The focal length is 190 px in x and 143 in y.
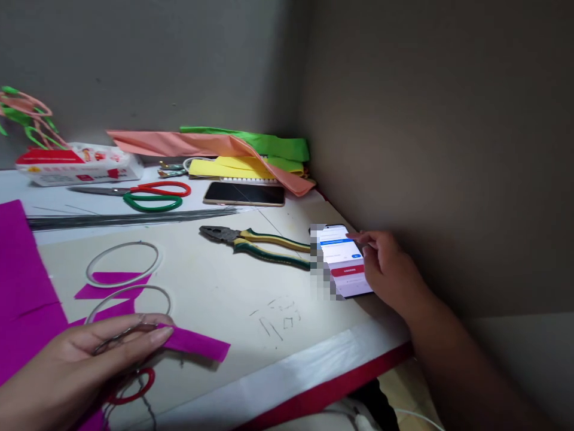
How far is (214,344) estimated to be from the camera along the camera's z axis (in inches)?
6.79

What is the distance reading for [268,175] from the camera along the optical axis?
0.479m

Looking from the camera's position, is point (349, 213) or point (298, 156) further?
point (298, 156)

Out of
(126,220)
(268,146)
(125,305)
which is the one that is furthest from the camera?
(268,146)

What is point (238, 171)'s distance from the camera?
0.468 metres

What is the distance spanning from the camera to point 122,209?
0.370 m

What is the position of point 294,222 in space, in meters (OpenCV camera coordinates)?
(0.015, 0.018, 0.363)

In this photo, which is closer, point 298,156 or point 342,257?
point 342,257

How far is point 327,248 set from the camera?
320 mm

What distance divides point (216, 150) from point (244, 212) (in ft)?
0.844

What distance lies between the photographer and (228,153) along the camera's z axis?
49.7cm

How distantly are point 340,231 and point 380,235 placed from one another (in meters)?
0.112

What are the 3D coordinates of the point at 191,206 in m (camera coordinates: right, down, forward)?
(-0.191, -0.023, 0.389)

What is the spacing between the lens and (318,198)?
439 mm

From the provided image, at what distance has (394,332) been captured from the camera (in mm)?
232

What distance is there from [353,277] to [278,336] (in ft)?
0.468

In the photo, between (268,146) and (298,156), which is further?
(268,146)

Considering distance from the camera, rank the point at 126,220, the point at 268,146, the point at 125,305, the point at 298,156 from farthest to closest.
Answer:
1. the point at 268,146
2. the point at 298,156
3. the point at 126,220
4. the point at 125,305

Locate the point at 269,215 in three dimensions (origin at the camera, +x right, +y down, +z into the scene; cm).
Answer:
(-3.3, 0.1, 37.4)

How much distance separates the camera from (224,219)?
1.196 feet

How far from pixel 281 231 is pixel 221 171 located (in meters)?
0.261

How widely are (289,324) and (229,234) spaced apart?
18.8 centimetres

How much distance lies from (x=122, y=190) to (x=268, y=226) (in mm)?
322
